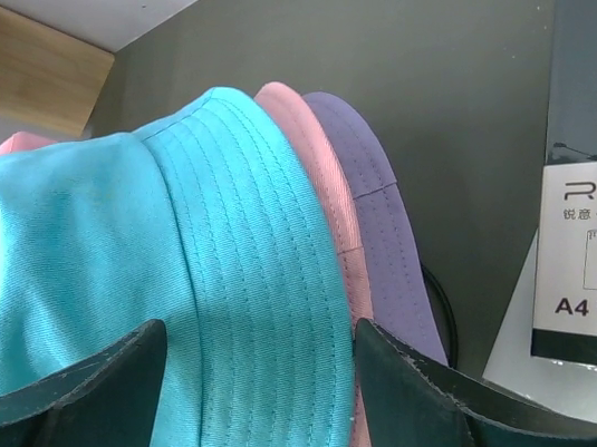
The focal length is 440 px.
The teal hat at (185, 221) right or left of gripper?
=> left
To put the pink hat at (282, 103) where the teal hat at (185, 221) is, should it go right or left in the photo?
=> left
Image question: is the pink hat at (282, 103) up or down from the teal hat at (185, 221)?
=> up
